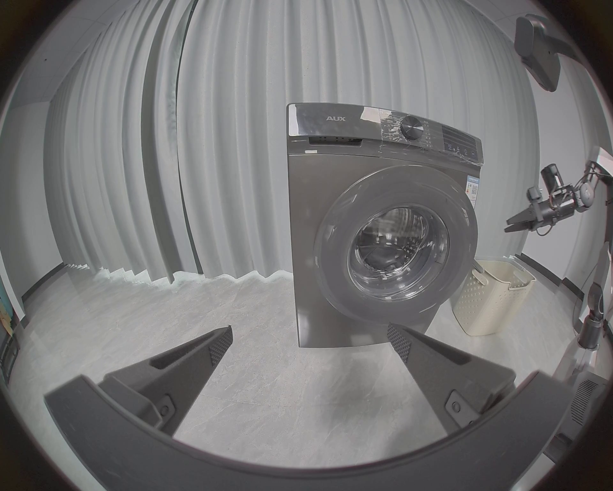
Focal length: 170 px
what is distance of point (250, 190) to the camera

90.4cm

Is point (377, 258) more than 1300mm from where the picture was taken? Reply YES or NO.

NO

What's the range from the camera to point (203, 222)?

97.0cm

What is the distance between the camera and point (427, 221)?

41.5cm

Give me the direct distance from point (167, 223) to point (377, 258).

127.1cm

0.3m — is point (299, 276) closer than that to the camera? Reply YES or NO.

NO

